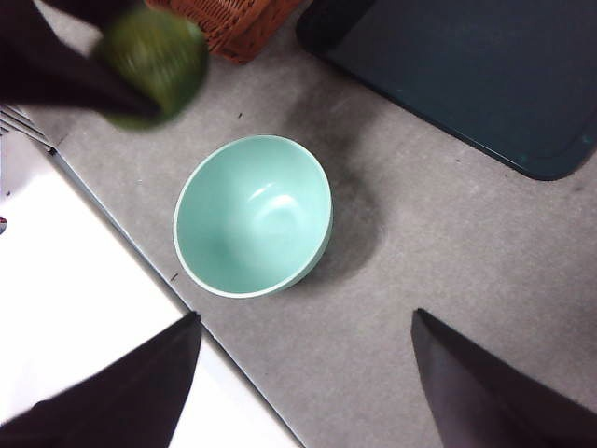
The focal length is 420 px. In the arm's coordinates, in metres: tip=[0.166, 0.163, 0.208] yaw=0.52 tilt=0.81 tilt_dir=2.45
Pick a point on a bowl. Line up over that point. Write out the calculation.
Bowl: at (254, 212)
Spot straight below the gripper: (399, 363)
Gap right in the image ≈ -0.109 m
Gap up in the image ≈ 0.119 m
Image right, in the arm's axes = (cos(yaw), sin(yaw)) = (cos(0.52), sin(0.52)) = (0.868, 0.497)
Image up, in the arm's axes = (-sin(yaw), cos(yaw)) = (-0.497, 0.868)
Move = gap right × image right + gap up × image up = -0.109 × (0.868, 0.497) + 0.119 × (-0.497, 0.868) = (-0.154, 0.049) m
Goal = tip + move = (0.166, 0.163) + (-0.154, 0.049) = (0.012, 0.212) m
Length of the move = √((-0.154)² + 0.049²) = 0.162 m
Lined up before the move (within 0.02 m)? 0.162 ≥ 0.02, so no
